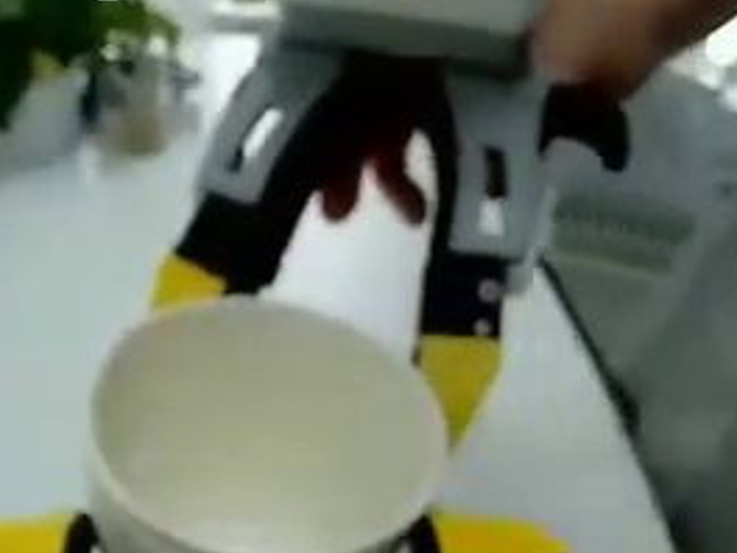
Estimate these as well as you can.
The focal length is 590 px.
> What depth would a depth sensor at the camera report for the potted plant seen at (x=4, y=23)? Give it in centimeters. Round it.
49 centimetres
> Camera distance of the surface at (x=85, y=230)? Give it in centimeters. Round it.
49 centimetres
> Need the camera-distance difference: the surface at (x=707, y=353) minus the surface at (x=453, y=504). Give it in centimeters. Round it.
5 centimetres
> Work out how far the surface at (x=492, y=4) is from the camera's viewpoint. Give it in centimeters. Round it.
14 centimetres
> Is the camera closer to the surface at (x=526, y=356) than to the surface at (x=199, y=456)?
Nope
> distance camera the surface at (x=520, y=199)
Give it in centimeters. Round it.
16 centimetres
